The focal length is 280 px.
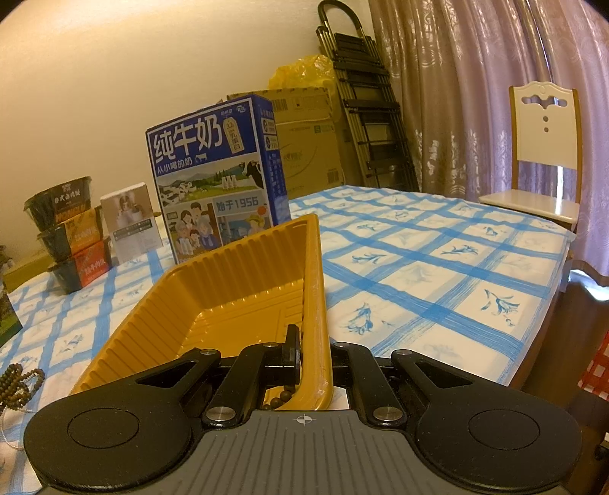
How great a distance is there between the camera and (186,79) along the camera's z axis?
3.475ft

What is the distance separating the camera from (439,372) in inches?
2.71

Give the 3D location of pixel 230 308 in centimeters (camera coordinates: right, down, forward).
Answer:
(-8.6, 5.2, 32.2)

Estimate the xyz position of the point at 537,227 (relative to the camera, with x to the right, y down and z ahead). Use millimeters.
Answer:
(450, -69, 409)

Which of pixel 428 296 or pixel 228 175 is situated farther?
pixel 228 175

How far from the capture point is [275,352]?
99 millimetres

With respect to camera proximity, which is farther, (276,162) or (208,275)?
(276,162)

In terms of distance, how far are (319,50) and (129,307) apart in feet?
5.51

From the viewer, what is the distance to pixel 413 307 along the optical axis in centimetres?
28.6

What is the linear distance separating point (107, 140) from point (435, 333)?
1368 millimetres

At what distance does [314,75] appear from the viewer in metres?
1.12

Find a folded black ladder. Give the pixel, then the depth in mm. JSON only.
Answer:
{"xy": [365, 99], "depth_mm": 1456}

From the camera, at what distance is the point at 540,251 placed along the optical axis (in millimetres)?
330

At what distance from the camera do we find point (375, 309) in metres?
0.30

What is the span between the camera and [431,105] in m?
1.33

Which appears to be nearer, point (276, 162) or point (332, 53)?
point (276, 162)

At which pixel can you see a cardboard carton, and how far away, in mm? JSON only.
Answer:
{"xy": [304, 133], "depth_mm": 898}

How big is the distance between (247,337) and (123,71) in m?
1.38

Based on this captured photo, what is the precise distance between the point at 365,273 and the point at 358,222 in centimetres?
25.0
